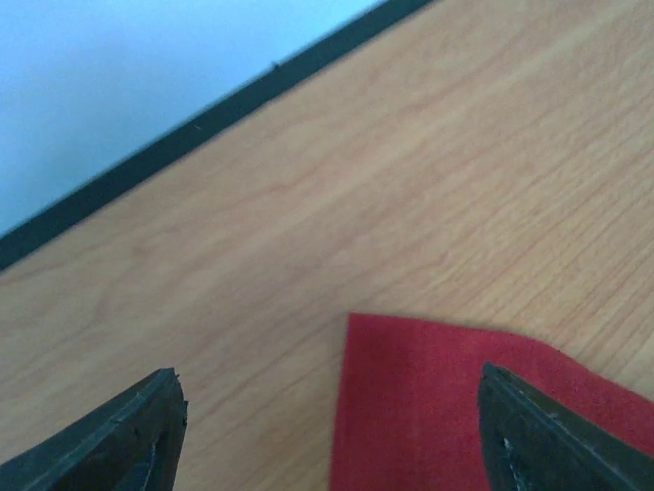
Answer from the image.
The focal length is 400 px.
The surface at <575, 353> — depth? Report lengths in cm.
The camera is 12.2 centimeters from the surface at <575, 353>.
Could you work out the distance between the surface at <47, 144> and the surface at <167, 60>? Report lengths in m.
Straight line: 0.062 meters.
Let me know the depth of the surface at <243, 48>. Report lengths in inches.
Roughly 7.3 inches.
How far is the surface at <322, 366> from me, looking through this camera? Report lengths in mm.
130 millimeters, roughly.
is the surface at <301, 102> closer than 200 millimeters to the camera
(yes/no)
yes
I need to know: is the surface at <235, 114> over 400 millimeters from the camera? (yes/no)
no
